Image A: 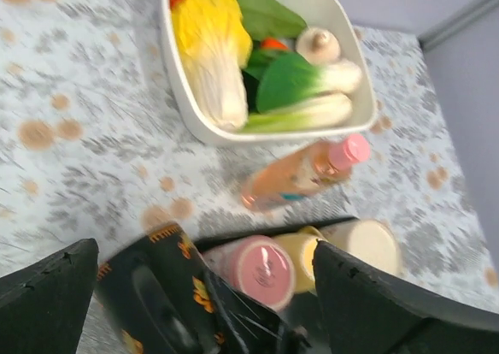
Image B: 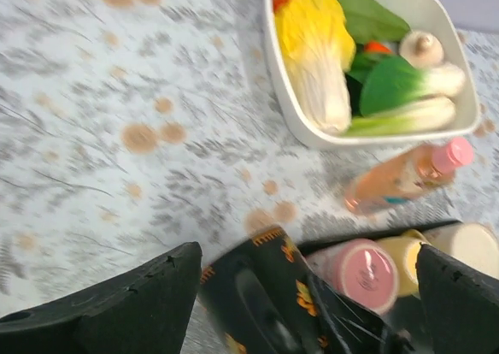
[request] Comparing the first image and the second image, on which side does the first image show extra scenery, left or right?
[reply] right
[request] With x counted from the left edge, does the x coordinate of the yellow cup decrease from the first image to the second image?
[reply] no
